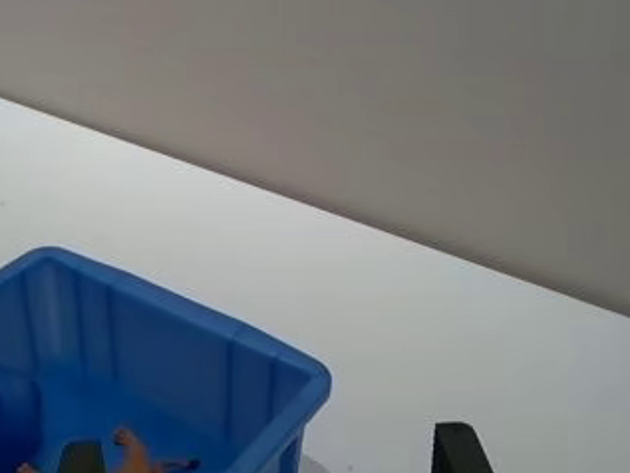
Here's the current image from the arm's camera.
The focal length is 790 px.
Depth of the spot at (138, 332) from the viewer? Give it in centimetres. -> 39.1 cm
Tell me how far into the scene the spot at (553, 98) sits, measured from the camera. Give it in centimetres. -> 49.9 cm
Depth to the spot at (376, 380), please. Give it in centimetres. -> 45.0 cm
